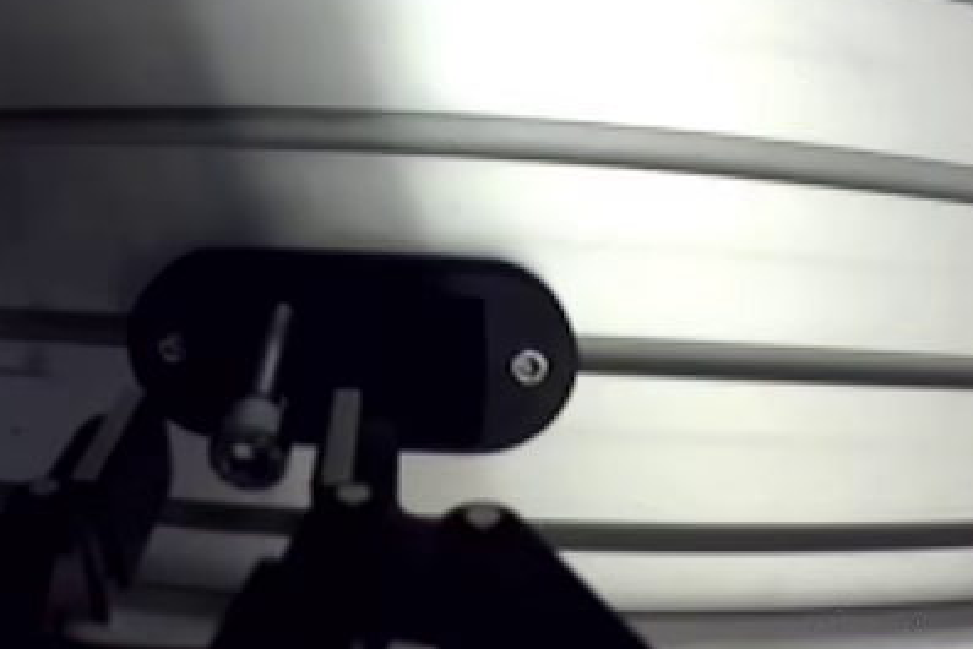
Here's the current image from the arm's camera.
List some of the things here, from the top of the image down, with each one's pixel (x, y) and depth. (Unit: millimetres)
- black oval plate: [454, 353]; 210 mm
- metal bolt: [528, 368]; 213 mm
- metal bolt: [248, 451]; 172 mm

